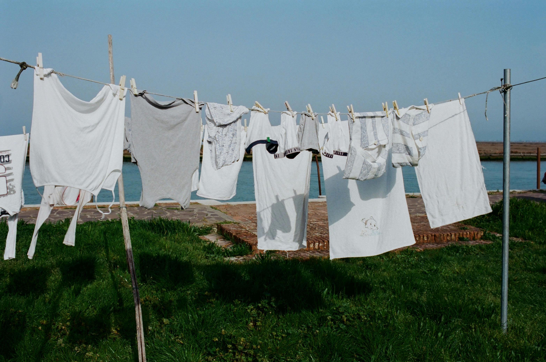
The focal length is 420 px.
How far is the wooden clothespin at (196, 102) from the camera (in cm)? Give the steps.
Edges: (194, 90), (197, 112)
Actual span ≈ 16.6 cm
Span in pixels = sqrt((197 - 194)^2 + (112 - 90)^2) = 22 px
Depth = focal length * actual span / span in pixels = 420 * 16.6 / 22 = 316.9 cm
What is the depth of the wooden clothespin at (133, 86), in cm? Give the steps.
Edges: (131, 78), (135, 95)
Actual span ≈ 11.6 cm
Span in pixels = sqrt((135 - 131)^2 + (95 - 78)^2) = 17 px
Depth = focal length * actual span / span in pixels = 420 * 11.6 / 17 = 286.6 cm
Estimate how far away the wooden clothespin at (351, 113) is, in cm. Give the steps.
Edges: (349, 104), (353, 121)
Actual span ≈ 13.2 cm
Span in pixels = sqrt((353 - 349)^2 + (121 - 104)^2) = 17 px
Depth = focal length * actual span / span in pixels = 420 * 13.2 / 17 = 326.1 cm
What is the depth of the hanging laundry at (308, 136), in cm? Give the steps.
Edges: (307, 115), (308, 150)
Actual span ≈ 29.8 cm
Span in pixels = sqrt((308 - 307)^2 + (150 - 115)^2) = 35 px
Depth = focal length * actual span / span in pixels = 420 * 29.8 / 35 = 357.6 cm
